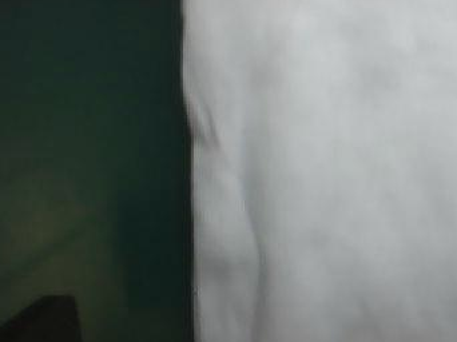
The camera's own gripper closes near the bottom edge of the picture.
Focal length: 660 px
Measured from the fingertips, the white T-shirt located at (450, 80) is 0.068 m away.
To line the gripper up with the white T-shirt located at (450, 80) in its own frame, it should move 0.036 m to the right and 0.038 m up.
